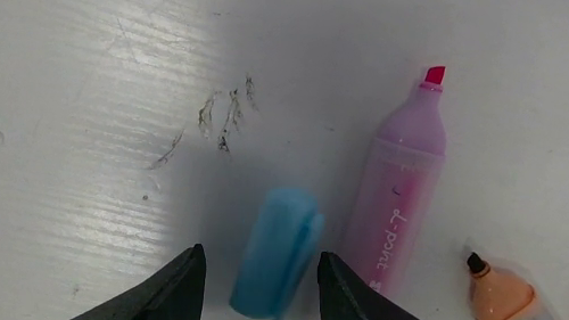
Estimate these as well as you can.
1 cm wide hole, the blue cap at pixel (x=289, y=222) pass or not No
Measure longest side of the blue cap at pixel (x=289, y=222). Taking its longest dimension, the blue cap at pixel (x=289, y=222) measures about 4.9 cm.
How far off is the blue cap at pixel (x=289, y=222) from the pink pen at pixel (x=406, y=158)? As the crow flies, the pink pen at pixel (x=406, y=158) to the blue cap at pixel (x=289, y=222) is 4.3 cm.
